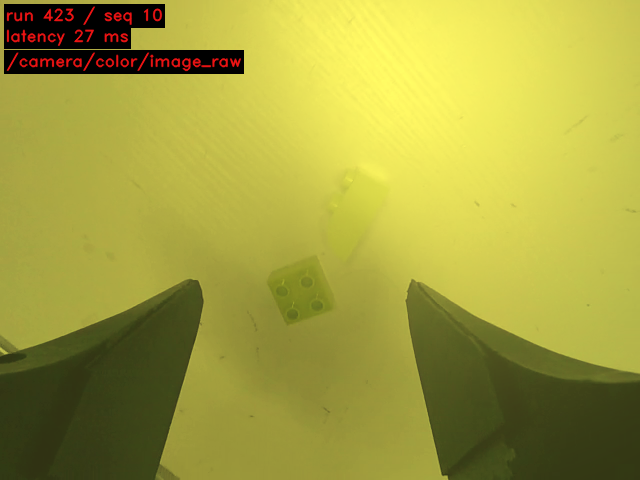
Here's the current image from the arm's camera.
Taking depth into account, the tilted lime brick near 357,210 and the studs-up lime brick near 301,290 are 6cm apart.
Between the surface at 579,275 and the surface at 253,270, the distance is 21cm.
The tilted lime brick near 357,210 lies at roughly 21cm from the camera.
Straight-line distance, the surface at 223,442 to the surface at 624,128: 33cm.
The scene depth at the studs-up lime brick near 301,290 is 23cm.
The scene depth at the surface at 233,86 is 22cm.
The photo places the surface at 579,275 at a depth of 24cm.
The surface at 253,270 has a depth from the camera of 25cm.
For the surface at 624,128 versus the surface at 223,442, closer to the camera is the surface at 624,128.
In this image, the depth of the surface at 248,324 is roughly 26cm.
